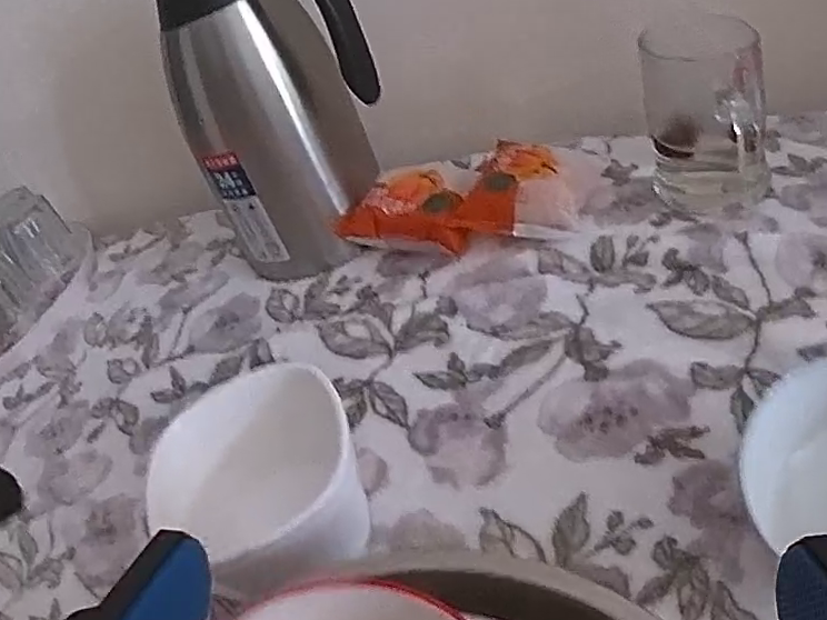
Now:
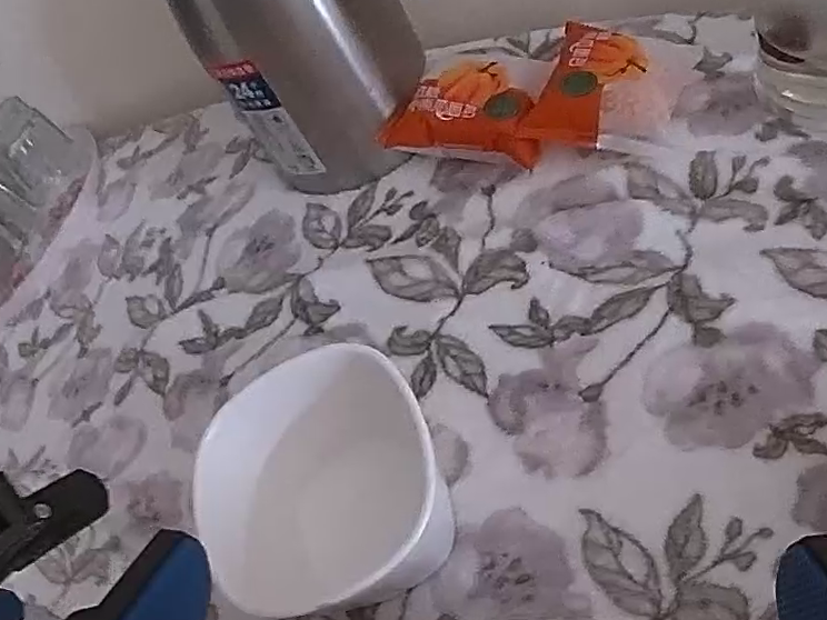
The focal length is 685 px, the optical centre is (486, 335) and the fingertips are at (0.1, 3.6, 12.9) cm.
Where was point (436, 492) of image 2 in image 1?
[353, 484]
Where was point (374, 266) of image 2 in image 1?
[322, 330]
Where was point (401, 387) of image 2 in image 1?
[329, 389]
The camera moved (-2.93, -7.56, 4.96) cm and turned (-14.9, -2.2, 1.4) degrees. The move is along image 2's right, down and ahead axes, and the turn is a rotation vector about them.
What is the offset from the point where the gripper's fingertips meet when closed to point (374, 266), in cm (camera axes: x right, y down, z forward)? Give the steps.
Match in image 1: (322, 330)
Lens distortion: small
Corrected for the turn = (322, 330) rotated by (14.9, 2.2, -1.4) degrees = (342, 152)
Disparity in y = 152 − 266 = -114 px
Pixels from centre = 152 − 335 = -183 px
Depth = (focal length × move down − pixels from centre × move ahead) / disparity = (685 × (-7.56) − (-183) × 4.96) / (-114) = (-5178.6 − (-907.68)) / (-114) = -4270.92 / (-114) = 37.5 cm
Right of the camera ≈ -6.3 cm
Down from the camera ≈ -3.9 cm
From the fingertips = (right, down, depth) − fingertips = (-6.3, -3.9, 37.5) − (0.1, 3.6, 12.9) = (-6.4, -7.5, 24.6) cm
Would the fingertips close on that exact spot? no
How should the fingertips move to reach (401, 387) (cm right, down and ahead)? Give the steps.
Match in image 1: (329, 389)
Lens distortion: small
Corrected for the turn = (329, 389) rotated by (14.9, 2.2, -1.4) degrees = (354, 213)
Disparity in y = 213 − 387 = -174 px
Pixels from centre = 213 − 335 = -122 px
Depth = (focal length × move down − pixels from centre × move ahead) / disparity = (685 × (-7.56) − (-122) × 4.96) / (-174) = (-5178.6 − (-605.12)) / (-174) = -4573.48 / (-174) = 26.3 cm
Right of the camera = (x − centre x) × depth / focal length = (401 − 486) × 26.3 / 685 = -3.3 cm
Down from the camera = (y − centre y) × depth / focal length = (387 − 335) × 26.3 / 685 = 2.0 cm
From the fingertips = (right, down, depth) − fingertips = (-3.3, 2.0, 26.3) − (0.1, 3.6, 12.9) = (-3.4, -1.6, 13.4) cm
Would the fingertips close on that exact spot? no
